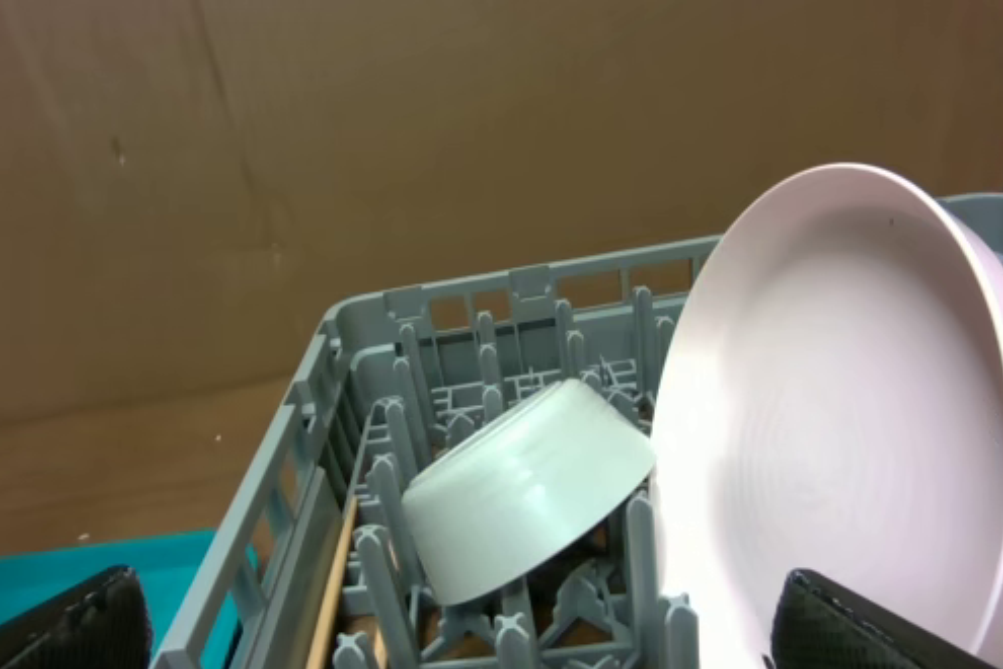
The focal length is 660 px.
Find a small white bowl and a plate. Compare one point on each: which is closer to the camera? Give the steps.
Small white bowl: pixel (533, 479), depth ≈ 23.9 cm
Plate: pixel (858, 449), depth ≈ 20.9 cm
Depths: 20.9 < 23.9
Answer: plate
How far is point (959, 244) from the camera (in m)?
0.16
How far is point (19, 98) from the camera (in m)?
0.52
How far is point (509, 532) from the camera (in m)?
0.23
